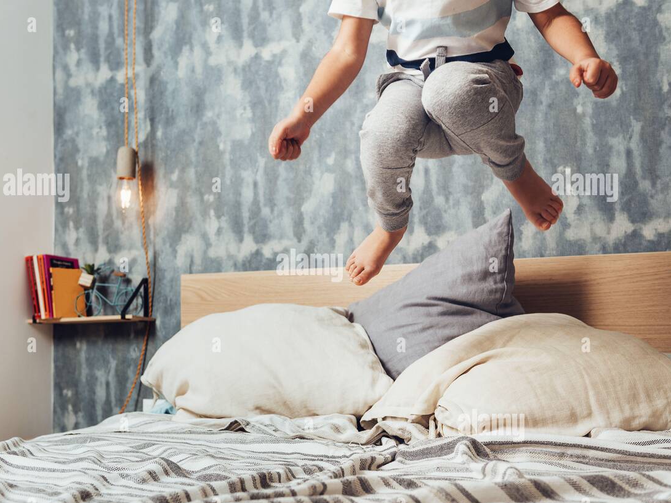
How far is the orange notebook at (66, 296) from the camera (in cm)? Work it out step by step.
Opposite edges: (67, 268), (69, 318)
Real span ≈ 19.0 cm
Span in the image = √((69 − 67)² + (318 − 268)²) = 50 px
Focal length ≈ 650 px
Distance = focal length × real span ÷ span in the image = 650 × 19.0 ÷ 50 = 247.0 cm
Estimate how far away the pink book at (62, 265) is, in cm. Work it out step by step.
Opposite edges: (54, 255), (54, 317)
Real span ≈ 23.5 cm
Span in the image = 317 − 255 = 62 px
Distance = focal length × real span ÷ span in the image = 650 × 23.5 ÷ 62 = 246.4 cm
